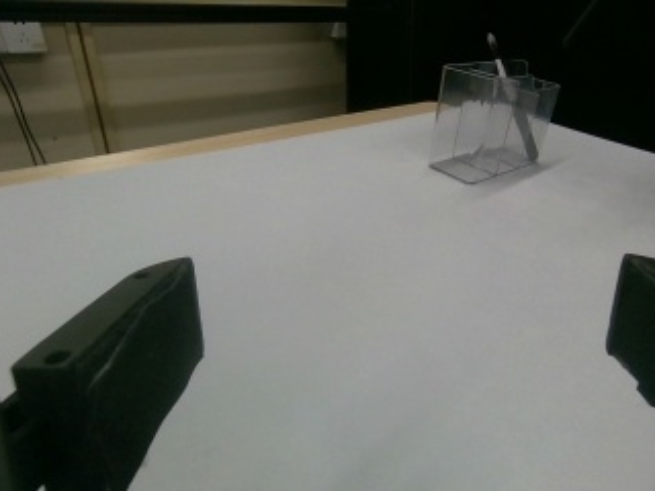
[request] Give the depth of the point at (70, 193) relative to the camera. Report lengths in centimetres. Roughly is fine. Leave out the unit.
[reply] 37
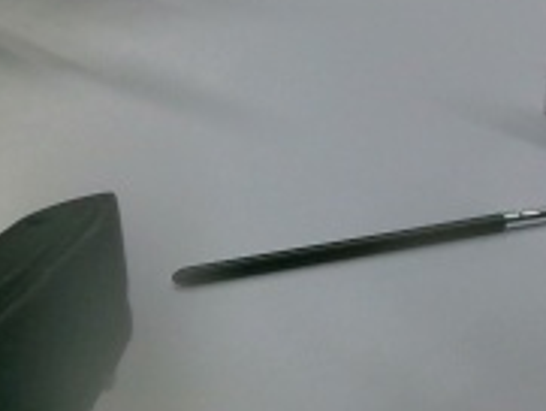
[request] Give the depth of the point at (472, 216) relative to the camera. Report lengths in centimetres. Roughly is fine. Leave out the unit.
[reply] 23
